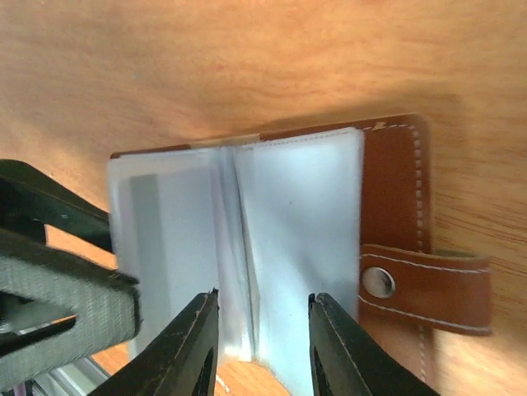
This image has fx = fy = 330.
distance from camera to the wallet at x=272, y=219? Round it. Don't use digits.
Five inches
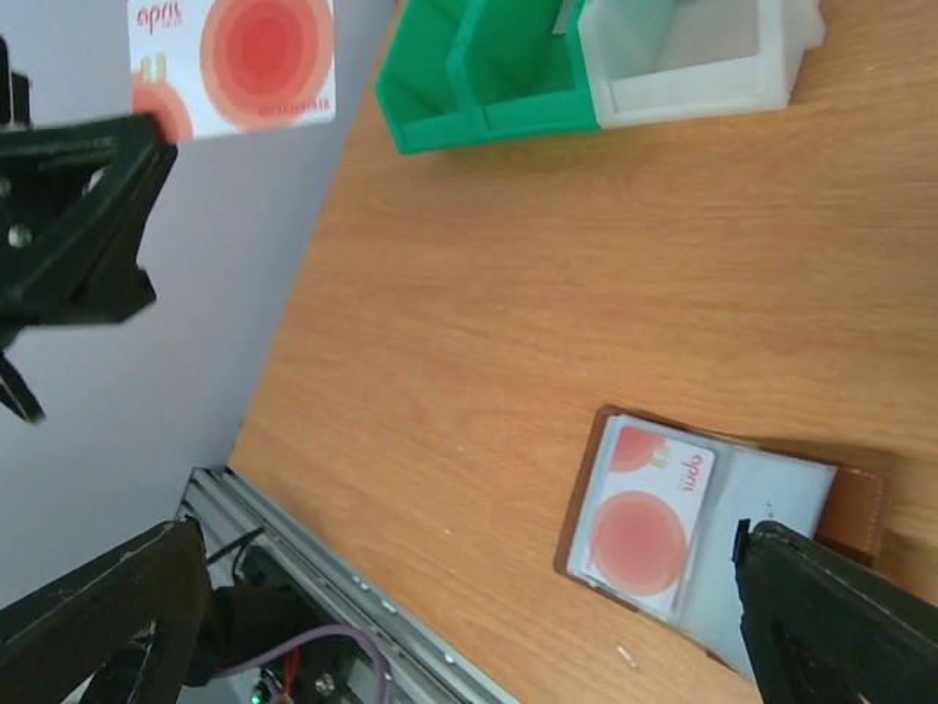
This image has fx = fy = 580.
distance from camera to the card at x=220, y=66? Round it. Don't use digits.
Eight inches
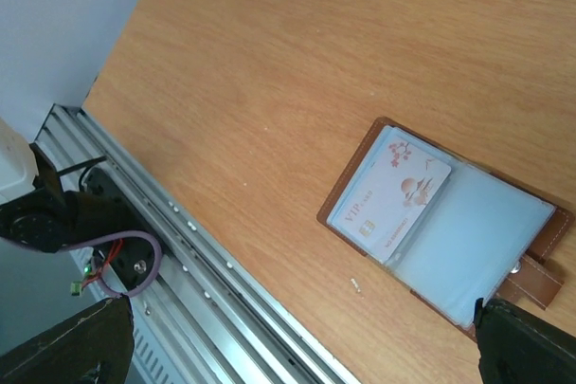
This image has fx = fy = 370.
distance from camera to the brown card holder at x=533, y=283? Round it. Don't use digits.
Nine inches
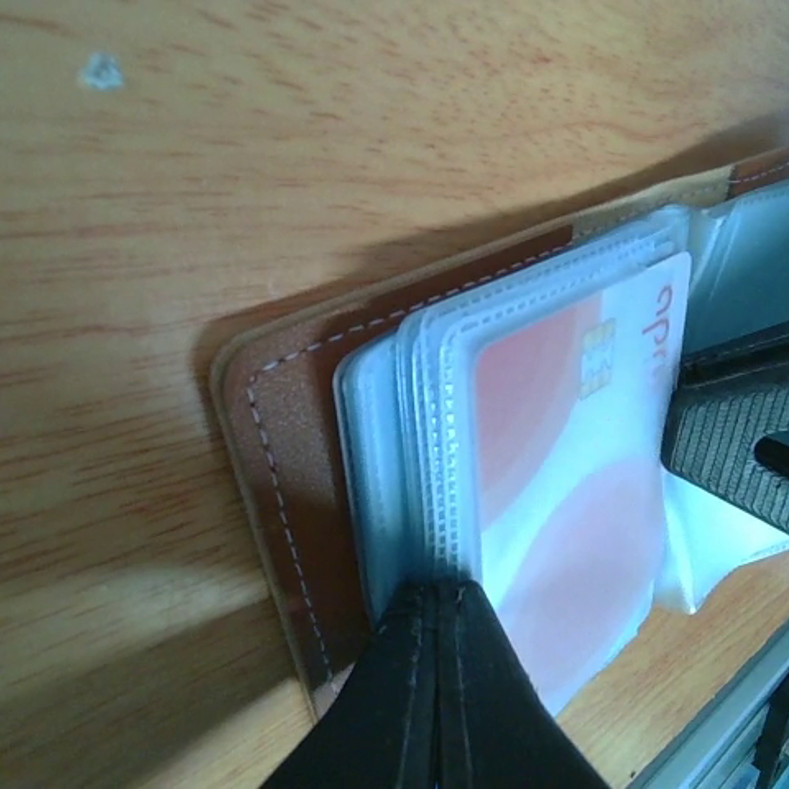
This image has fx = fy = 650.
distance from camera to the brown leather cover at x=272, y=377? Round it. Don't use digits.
Three inches
